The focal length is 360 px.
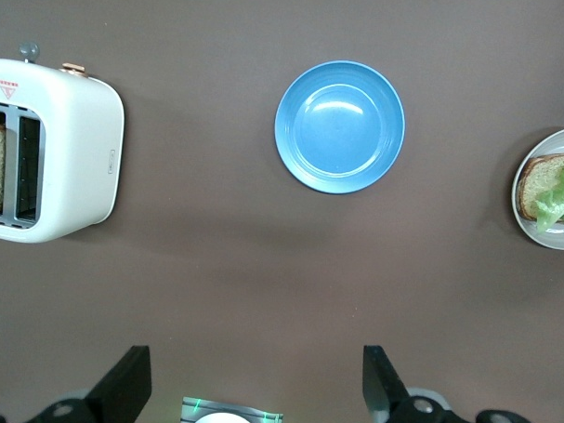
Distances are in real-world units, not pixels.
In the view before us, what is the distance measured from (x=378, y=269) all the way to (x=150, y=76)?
0.494 meters

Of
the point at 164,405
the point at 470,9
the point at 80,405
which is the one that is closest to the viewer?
the point at 80,405

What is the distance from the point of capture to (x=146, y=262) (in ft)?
2.078

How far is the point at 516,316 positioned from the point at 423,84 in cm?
44.2

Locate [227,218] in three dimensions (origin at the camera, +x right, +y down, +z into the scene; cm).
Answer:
(-9.3, 1.1, 61.4)

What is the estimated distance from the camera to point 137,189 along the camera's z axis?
0.607 meters

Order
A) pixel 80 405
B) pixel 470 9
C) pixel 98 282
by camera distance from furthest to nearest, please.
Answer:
pixel 98 282, pixel 470 9, pixel 80 405

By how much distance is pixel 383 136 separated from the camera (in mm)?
569

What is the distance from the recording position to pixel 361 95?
0.561 m

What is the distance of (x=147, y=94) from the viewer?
57.6cm

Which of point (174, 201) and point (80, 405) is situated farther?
point (174, 201)

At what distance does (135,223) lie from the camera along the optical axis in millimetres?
620

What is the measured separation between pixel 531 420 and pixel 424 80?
2.182 feet

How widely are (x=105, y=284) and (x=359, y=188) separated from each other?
477mm

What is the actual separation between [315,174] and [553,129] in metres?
0.386

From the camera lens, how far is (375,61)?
1.834ft

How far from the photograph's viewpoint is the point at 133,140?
591mm

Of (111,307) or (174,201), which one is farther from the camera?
(111,307)

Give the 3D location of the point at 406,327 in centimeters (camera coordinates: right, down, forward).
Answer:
(22.5, 21.0, 64.7)

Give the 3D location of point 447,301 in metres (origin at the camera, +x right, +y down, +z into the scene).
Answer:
(0.294, 0.160, 0.635)

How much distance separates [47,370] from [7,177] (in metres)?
0.438

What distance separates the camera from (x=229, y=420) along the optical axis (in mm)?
665

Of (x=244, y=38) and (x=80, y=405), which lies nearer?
(x=80, y=405)
